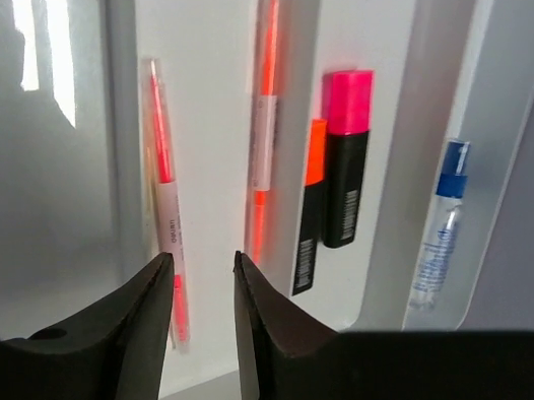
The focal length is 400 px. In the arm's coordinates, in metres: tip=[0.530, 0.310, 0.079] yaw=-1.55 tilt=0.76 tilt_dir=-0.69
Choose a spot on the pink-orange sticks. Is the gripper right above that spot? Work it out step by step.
Pink-orange sticks: pixel (163, 223)
Going straight down, the gripper lands at: (152, 224)
Offset right in the picture ≈ 0.006 m
Offset up in the picture ≈ 0.000 m
Picture right, in the arm's axes = (cos(yaw), sin(yaw)) = (cos(-1.55), sin(-1.55)) = (0.021, -1.000)
Picture up, in the arm's axes = (-sin(yaw), cos(yaw)) = (1.000, 0.021)
Move = offset right * picture right + offset up * picture up = 0.006 * (0.021, -1.000) + 0.000 * (1.000, 0.021) = (0.000, -0.006) m
Goal = tip + move = (0.530, 0.310) + (0.000, -0.006) = (0.530, 0.304) m
Length of the move = sqrt(0.000^2 + (-0.006)^2) = 0.006 m
Lined up (within 0.02 m)? 0.006 < 0.02, so yes
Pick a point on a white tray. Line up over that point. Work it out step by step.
White tray: pixel (382, 121)
Going straight down, the gripper lands at: (152, 224)
Offset right in the picture ≈ 0.156 m
Offset up in the picture ≈ 0.041 m
Picture right, in the arm's axes = (cos(yaw), sin(yaw)) = (cos(-1.55), sin(-1.55)) = (0.021, -1.000)
Picture up, in the arm's axes = (-sin(yaw), cos(yaw)) = (1.000, 0.021)
Move = offset right * picture right + offset up * picture up = 0.156 * (0.021, -1.000) + 0.041 * (1.000, 0.021) = (0.044, -0.155) m
Goal = tip + move = (0.530, 0.310) + (0.044, -0.155) = (0.574, 0.155) m
Length of the move = sqrt(0.044^2 + (-0.155)^2) = 0.161 m
Already lined up (within 0.02 m)? 0.161 >= 0.02, so no
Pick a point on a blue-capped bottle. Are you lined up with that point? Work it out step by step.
Blue-capped bottle: pixel (438, 223)
Going straight down, the gripper lands at: (152, 224)
Offset right in the picture ≈ 0.211 m
Offset up in the picture ≈ -0.032 m
Picture right, in the arm's axes = (cos(yaw), sin(yaw)) = (cos(-1.55), sin(-1.55)) = (0.021, -1.000)
Picture up, in the arm's axes = (-sin(yaw), cos(yaw)) = (1.000, 0.021)
Move = offset right * picture right + offset up * picture up = 0.211 * (0.021, -1.000) + (-0.032) * (1.000, 0.021) = (-0.028, -0.212) m
Goal = tip + move = (0.530, 0.310) + (-0.028, -0.212) = (0.502, 0.098) m
Length of the move = sqrt((-0.028)^2 + (-0.212)^2) = 0.214 m
Lined up (within 0.02 m)? 0.214 >= 0.02, so no
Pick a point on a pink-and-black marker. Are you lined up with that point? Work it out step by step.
Pink-and-black marker: pixel (343, 162)
Going straight down, the gripper lands at: (152, 224)
Offset right in the picture ≈ 0.110 m
Offset up in the picture ≈ 0.021 m
Picture right, in the arm's axes = (cos(yaw), sin(yaw)) = (cos(-1.55), sin(-1.55)) = (0.021, -1.000)
Picture up, in the arm's axes = (-sin(yaw), cos(yaw)) = (1.000, 0.021)
Move = offset right * picture right + offset up * picture up = 0.110 * (0.021, -1.000) + 0.021 * (1.000, 0.021) = (0.023, -0.110) m
Goal = tip + move = (0.530, 0.310) + (0.023, -0.110) = (0.553, 0.200) m
Length of the move = sqrt(0.023^2 + (-0.110)^2) = 0.112 m
Lined up (within 0.02 m)? 0.112 >= 0.02, so no
